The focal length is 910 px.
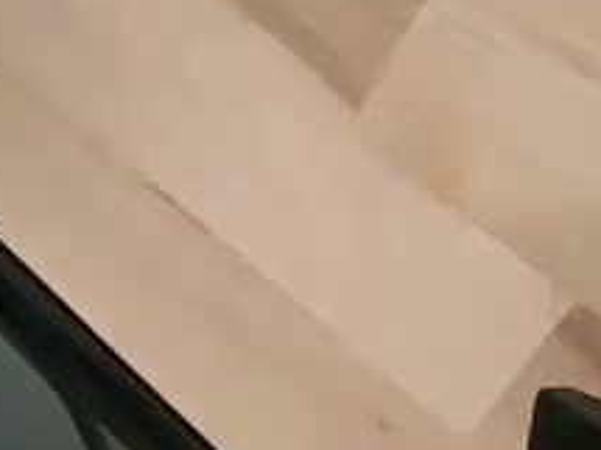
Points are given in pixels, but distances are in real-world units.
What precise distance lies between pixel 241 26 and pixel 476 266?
0.294 feet

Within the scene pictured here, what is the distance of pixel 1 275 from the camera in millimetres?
291

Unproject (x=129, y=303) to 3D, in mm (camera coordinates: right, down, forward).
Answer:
(-52, 24, 267)

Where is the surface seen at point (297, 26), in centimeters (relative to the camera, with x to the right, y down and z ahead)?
(-0.2, -5.1, 24.0)

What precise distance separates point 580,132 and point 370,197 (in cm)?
5.0

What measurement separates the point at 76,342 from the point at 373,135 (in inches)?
4.51

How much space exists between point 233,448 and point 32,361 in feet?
0.252

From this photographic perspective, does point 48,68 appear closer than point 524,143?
No

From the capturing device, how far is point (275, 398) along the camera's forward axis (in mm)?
246

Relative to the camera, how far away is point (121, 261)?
0.880 feet

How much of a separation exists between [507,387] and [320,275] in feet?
0.176

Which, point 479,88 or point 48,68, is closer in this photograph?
point 479,88

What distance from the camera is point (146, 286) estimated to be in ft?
0.868

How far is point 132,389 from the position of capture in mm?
267

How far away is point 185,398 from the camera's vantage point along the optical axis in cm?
25.9

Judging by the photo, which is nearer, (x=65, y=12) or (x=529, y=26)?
(x=529, y=26)

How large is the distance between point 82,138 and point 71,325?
0.059 metres

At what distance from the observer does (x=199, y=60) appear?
10.00 inches

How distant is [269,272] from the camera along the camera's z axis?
0.806ft

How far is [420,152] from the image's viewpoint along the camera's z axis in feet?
0.742

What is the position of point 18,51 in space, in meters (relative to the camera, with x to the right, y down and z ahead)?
(-0.091, -0.056, 0.286)
